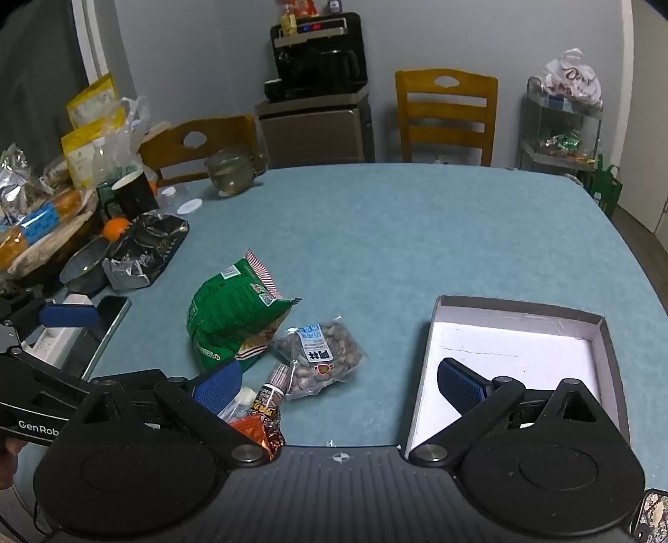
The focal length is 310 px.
Where in the image can you see the desk?

416,233

